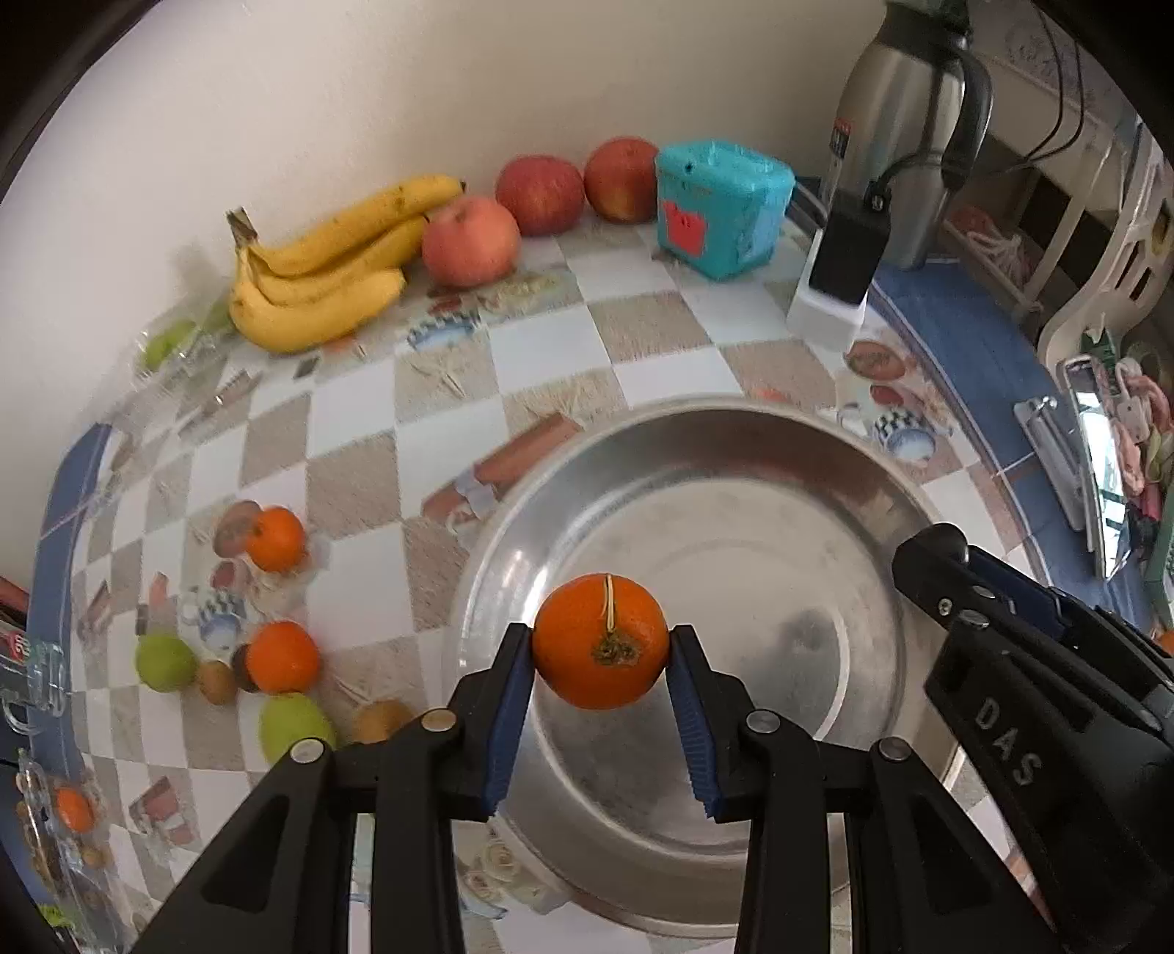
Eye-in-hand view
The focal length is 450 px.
Query: Does a leftward nudge carry the green fruit at (x=291, y=717) away from the centre or toward the centre of the image? Answer in JSON.
Result: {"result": "away from the centre"}
Query: To move the green fruit at (x=291, y=717) to the centre of the picture, should it be slid right or left? Answer in JSON.
Result: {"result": "right"}
Query: Would a stick that only spans the distance from the camera to the orange at (x=596, y=667) be long enough to touch the green fruit at (x=291, y=717) from the camera? Answer in JSON.
Result: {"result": "no"}
